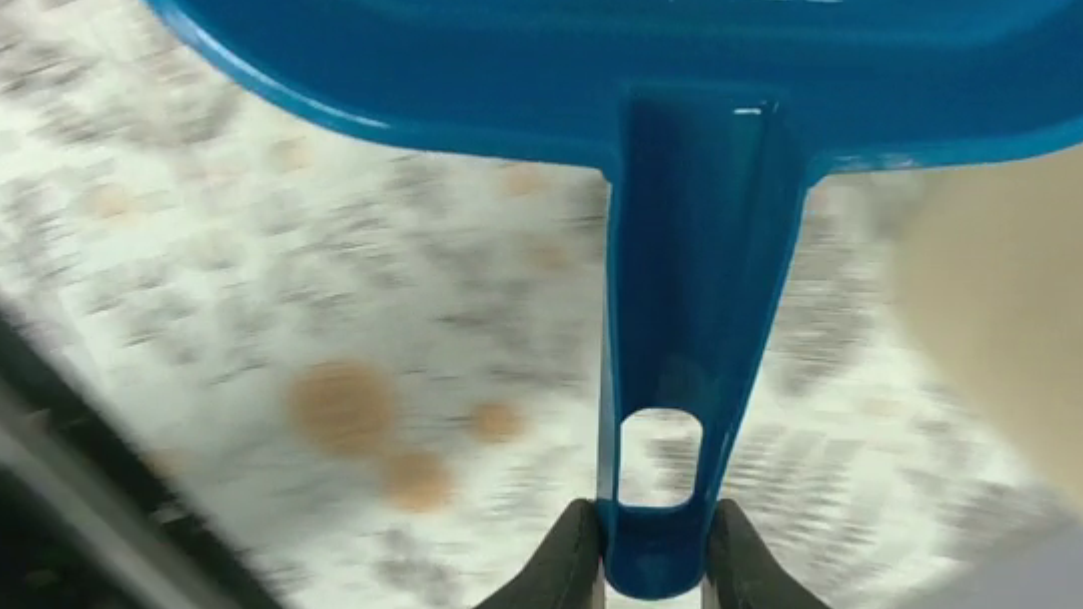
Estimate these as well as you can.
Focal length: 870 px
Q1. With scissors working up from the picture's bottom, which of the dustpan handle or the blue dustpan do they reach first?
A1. the dustpan handle

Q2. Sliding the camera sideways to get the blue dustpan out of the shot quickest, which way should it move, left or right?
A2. left

